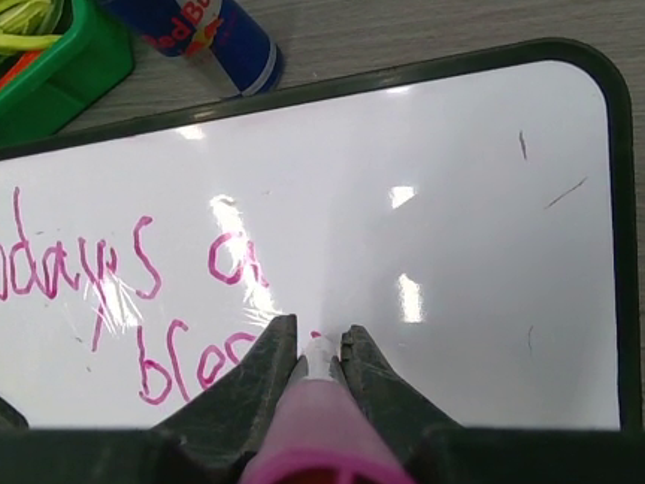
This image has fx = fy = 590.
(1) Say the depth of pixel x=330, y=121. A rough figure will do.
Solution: 18 centimetres
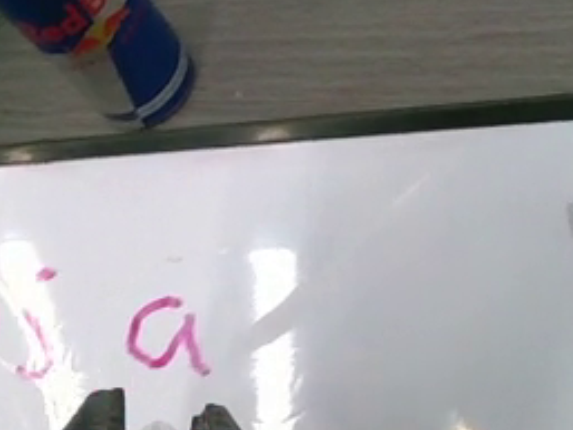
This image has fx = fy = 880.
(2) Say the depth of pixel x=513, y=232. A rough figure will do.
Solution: 20 centimetres
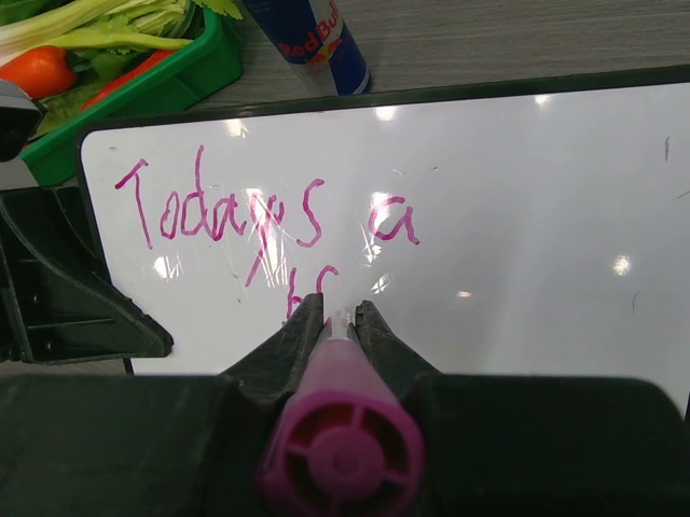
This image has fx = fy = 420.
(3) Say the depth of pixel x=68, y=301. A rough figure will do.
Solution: 24 centimetres
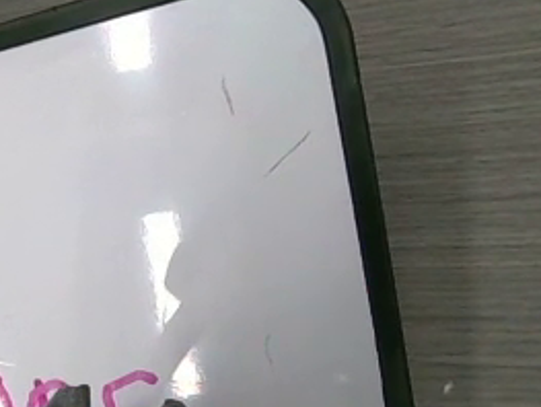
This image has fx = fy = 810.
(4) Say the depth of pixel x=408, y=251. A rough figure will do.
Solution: 28 centimetres
